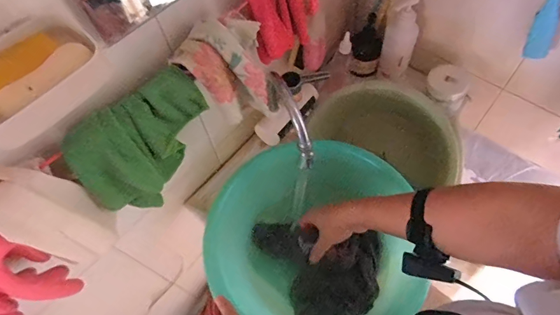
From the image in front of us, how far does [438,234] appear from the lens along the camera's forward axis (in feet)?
1.45

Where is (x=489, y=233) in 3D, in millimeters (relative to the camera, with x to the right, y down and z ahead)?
(229, 83, 392)

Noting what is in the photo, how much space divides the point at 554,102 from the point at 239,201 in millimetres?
656

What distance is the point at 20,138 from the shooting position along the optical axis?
0.31 meters

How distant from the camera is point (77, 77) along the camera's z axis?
324 mm

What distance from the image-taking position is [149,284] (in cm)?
84.1

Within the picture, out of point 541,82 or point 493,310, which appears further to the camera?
point 541,82

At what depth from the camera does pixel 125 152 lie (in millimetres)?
442

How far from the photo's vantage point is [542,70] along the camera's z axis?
667 millimetres

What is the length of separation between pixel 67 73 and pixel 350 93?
0.56 m

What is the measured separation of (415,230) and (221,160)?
0.42 m

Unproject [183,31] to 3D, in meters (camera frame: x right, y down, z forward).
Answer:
(-0.128, -0.169, 0.481)

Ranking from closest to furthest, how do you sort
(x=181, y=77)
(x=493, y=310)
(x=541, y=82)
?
(x=493, y=310) < (x=181, y=77) < (x=541, y=82)

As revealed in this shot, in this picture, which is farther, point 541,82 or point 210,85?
point 541,82

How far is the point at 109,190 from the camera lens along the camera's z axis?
0.46m

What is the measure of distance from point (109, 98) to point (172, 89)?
76 millimetres

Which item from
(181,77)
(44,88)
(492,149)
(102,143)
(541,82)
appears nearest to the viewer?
(44,88)

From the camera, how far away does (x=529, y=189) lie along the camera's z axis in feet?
1.22

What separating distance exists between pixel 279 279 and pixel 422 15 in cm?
61.5

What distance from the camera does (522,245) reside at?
0.37 m

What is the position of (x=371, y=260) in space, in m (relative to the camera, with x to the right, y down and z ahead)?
(0.167, 0.186, 0.659)

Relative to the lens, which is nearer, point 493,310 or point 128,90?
point 493,310

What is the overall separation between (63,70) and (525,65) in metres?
0.76
